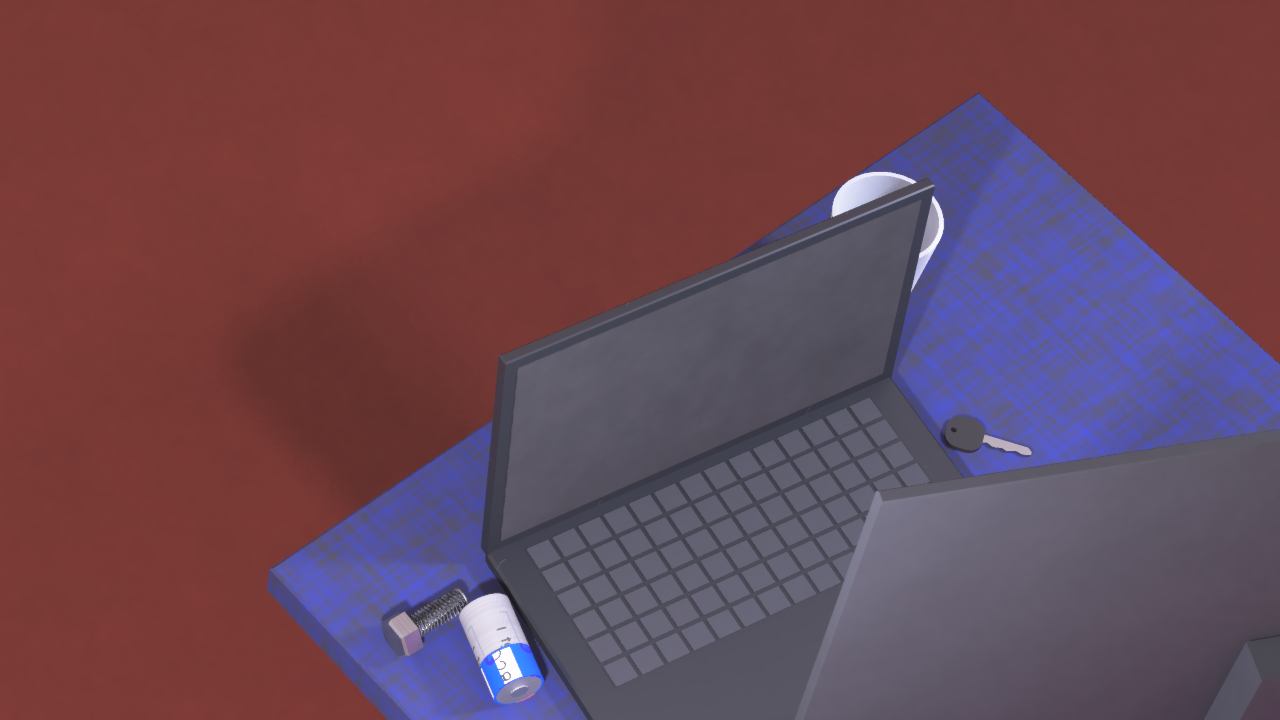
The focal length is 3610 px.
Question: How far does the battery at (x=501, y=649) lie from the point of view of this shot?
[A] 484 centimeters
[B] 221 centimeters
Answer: B

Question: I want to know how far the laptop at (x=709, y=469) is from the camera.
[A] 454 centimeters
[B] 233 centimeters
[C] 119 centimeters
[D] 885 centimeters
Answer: B

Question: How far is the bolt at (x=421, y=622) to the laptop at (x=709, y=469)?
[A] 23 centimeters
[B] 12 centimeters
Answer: A

